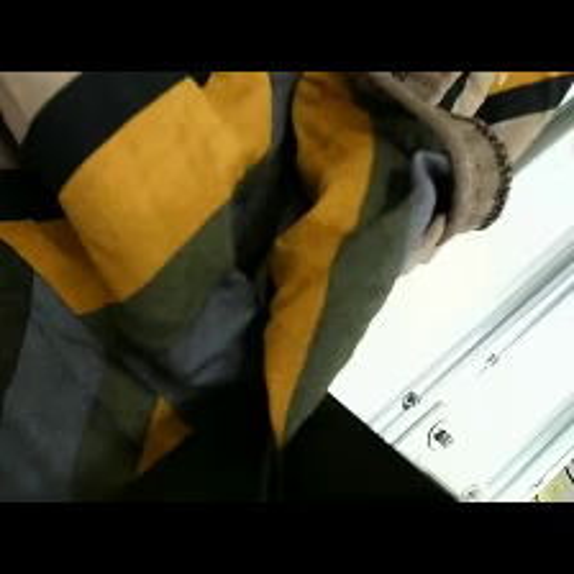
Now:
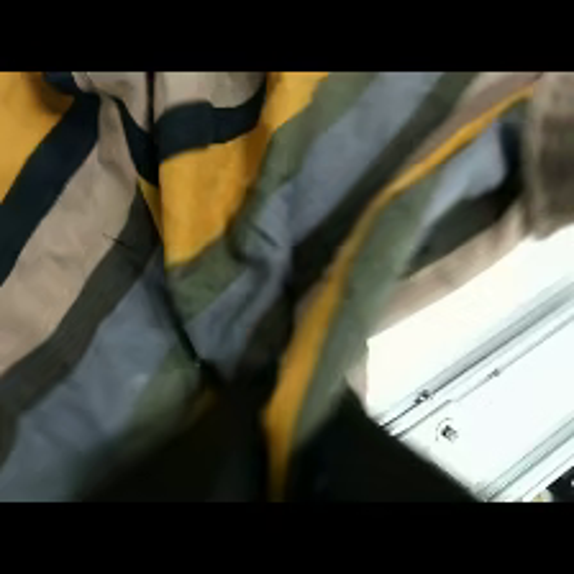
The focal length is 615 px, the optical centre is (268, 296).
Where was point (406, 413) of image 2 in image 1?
[391, 424]
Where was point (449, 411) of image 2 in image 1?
[441, 413]
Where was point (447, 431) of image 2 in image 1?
[440, 435]
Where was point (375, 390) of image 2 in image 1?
[352, 405]
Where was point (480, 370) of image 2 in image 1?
[475, 358]
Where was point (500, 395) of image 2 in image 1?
[503, 380]
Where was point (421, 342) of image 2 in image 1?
[399, 343]
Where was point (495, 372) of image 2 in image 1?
[492, 358]
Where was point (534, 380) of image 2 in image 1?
[541, 355]
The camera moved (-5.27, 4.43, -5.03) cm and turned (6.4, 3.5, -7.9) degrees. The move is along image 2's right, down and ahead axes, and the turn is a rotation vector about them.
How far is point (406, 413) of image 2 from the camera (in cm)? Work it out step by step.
Match in image 1: (391, 424)
Lens distortion: small
With the camera's turn undone = (391, 424) rotated by (-6.4, -3.5, 7.9) degrees = (332, 510)
Parallax in y = 510 - 413 = 97 px
Pixels from centre = 510 - 296 = 214 px
Depth = (focal length * move down - pixels from centre * move ahead) / parallax = (615 * 4.43 - 214 * (-5.03)) / 97 = (2724.45 - (-1076.42)) / 97 = 3800.87 / 97 = 39.2 cm
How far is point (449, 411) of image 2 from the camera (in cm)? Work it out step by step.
Match in image 1: (441, 413)
Lens distortion: small
With the camera's turn undone = (441, 413) rotated by (-6.4, -3.5, 7.9) degrees = (383, 504)
Parallax in y = 504 - 411 = 93 px
Pixels from centre = 504 - 296 = 208 px
Depth = (focal length * move down - pixels from centre * move ahead) / parallax = (615 * 4.43 - 208 * (-5.03)) / 93 = (2724.45 - (-1046.24)) / 93 = 3770.69 / 93 = 40.5 cm
